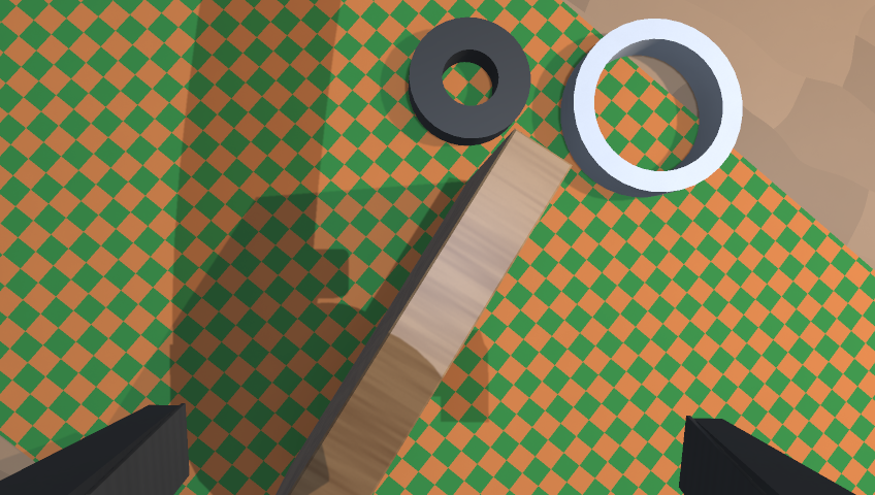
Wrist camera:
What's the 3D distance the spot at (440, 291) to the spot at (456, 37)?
17.4 cm

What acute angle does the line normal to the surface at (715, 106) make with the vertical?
90 degrees

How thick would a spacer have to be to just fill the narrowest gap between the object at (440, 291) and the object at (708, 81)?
5.1 cm

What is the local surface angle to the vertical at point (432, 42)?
90 degrees

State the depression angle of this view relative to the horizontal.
85 degrees

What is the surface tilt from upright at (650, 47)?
0 degrees

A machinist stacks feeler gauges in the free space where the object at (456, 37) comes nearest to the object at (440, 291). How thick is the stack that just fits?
2.1 cm

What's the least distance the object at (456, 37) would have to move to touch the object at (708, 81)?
2.4 cm

